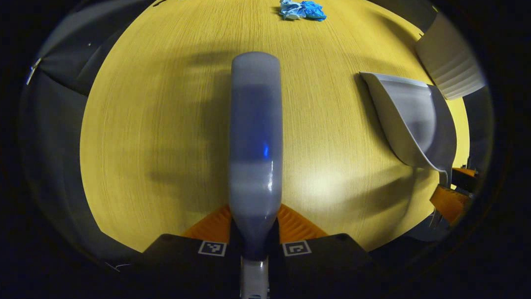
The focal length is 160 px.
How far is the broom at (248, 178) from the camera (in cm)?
10.1
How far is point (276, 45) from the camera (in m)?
0.167
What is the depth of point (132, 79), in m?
0.162
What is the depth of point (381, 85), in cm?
13.1
